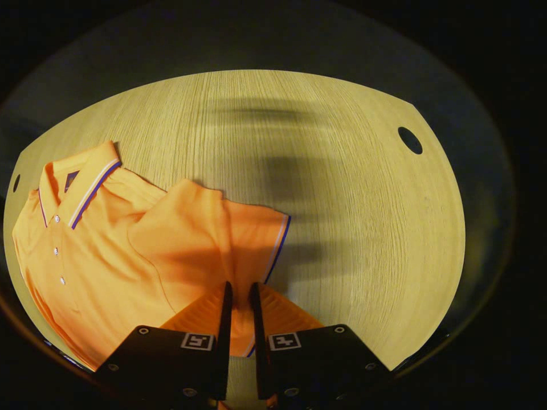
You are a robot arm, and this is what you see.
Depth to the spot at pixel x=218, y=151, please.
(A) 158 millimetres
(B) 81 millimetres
(A)
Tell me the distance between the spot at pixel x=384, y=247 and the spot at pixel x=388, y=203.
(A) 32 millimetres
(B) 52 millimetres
(B)
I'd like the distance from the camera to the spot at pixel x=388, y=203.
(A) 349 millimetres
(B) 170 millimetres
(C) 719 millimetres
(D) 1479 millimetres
(B)
